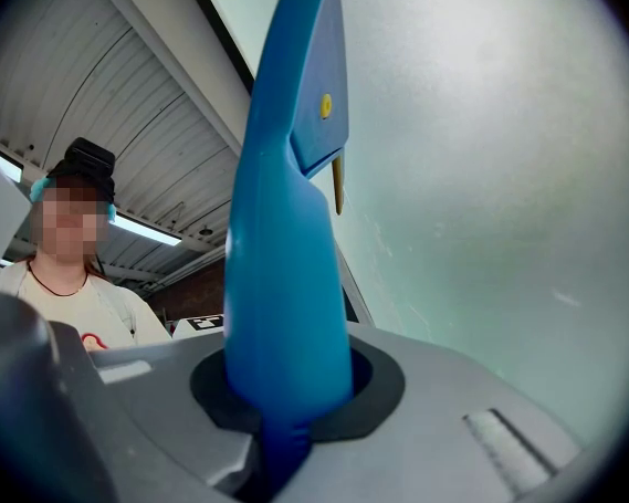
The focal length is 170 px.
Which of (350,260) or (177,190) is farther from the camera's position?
(177,190)

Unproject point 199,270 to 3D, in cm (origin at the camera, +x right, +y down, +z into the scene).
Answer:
(-244.8, 44.9, 314.9)

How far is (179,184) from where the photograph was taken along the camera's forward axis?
1557 mm

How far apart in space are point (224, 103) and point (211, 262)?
2.91 meters

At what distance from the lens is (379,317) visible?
0.64 meters

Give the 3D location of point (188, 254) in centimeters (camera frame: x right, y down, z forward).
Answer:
(-260.0, 12.0, 295.9)

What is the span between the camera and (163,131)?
3.082ft

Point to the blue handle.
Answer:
(284, 266)

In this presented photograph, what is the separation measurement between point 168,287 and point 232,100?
4168 mm

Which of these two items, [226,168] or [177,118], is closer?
[177,118]

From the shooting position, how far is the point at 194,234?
2608 millimetres

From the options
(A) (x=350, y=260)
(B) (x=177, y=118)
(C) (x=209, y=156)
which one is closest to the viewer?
(A) (x=350, y=260)

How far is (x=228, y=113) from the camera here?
3.129ft

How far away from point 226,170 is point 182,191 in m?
0.64

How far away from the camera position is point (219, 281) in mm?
3047

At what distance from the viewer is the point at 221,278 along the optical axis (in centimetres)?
305.3

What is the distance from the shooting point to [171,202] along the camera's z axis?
68.21 inches

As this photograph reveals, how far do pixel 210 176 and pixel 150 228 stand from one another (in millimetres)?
1010
